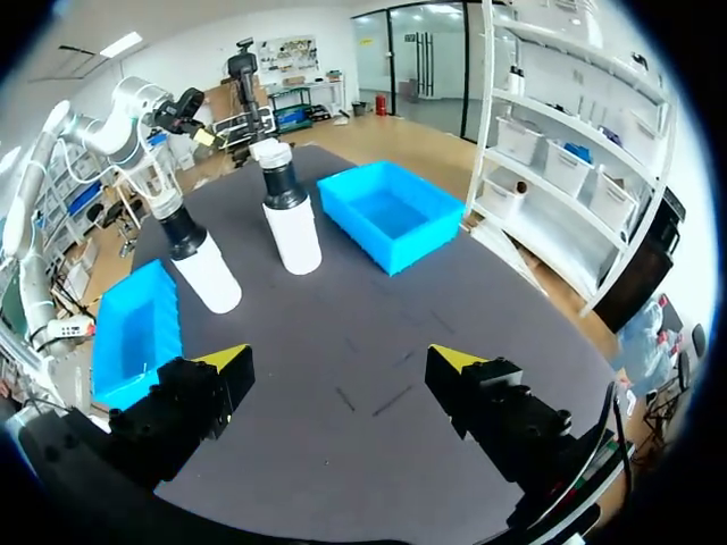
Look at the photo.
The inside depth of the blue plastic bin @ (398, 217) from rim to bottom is 66 mm.
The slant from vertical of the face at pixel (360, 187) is 9 degrees.
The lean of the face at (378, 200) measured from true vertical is 86 degrees.
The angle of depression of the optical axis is 49 degrees.
